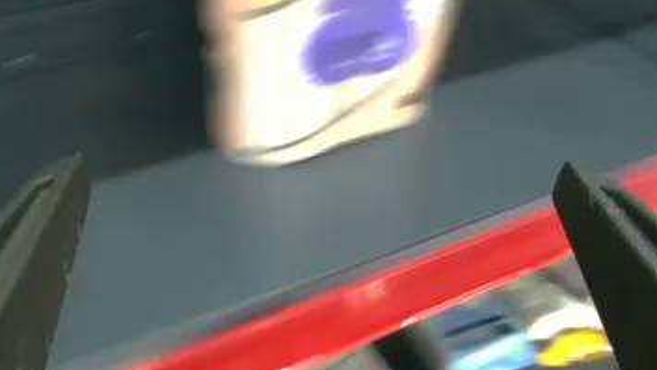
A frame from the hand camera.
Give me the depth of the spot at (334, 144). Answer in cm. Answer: around 42.4 centimeters
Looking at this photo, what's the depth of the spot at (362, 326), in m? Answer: around 0.352 meters
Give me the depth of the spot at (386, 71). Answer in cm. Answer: around 40.1 centimeters
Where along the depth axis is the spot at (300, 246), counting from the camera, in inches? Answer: around 14.5 inches
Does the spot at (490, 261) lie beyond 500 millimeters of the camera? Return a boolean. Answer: false
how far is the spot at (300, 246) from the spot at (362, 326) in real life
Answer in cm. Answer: around 5.9 centimeters
